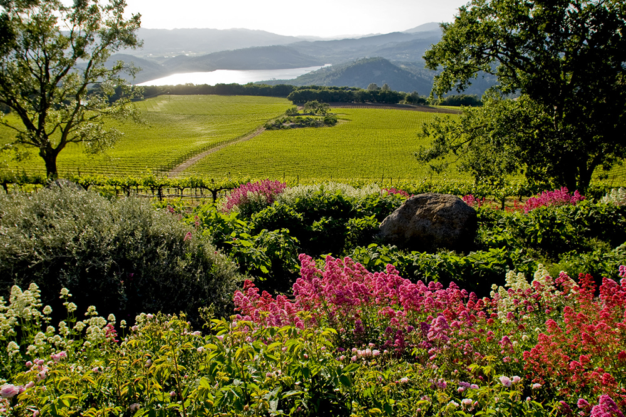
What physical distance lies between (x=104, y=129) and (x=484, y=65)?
2388 cm

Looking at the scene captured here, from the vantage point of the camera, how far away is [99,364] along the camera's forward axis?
324 centimetres

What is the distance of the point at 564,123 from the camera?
17109 mm

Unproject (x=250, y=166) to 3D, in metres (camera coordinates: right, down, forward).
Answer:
(-9.12, -6.14, 51.03)

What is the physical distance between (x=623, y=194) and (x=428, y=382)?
11163 millimetres

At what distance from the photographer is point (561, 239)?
911cm

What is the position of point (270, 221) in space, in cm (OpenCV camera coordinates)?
(-127, 38, 1044)

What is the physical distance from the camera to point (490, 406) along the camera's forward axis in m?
2.52

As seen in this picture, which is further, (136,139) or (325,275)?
(136,139)

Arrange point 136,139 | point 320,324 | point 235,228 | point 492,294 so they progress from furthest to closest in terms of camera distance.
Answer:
point 136,139, point 235,228, point 492,294, point 320,324

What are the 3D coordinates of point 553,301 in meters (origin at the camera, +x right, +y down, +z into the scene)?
(2.96, 1.15, 4.29)

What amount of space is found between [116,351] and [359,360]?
2.38 m

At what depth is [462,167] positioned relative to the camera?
21.7 metres

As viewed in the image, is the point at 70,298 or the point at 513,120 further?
the point at 513,120

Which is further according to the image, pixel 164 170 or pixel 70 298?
pixel 164 170

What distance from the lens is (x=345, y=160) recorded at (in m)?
55.9

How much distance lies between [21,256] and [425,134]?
70.0ft

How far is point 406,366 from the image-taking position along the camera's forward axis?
3178mm

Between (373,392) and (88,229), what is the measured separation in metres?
5.28

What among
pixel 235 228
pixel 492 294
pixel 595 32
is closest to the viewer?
pixel 492 294

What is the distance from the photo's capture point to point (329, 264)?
14.0 feet

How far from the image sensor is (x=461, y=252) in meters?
9.20

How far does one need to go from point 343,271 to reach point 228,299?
2591 mm
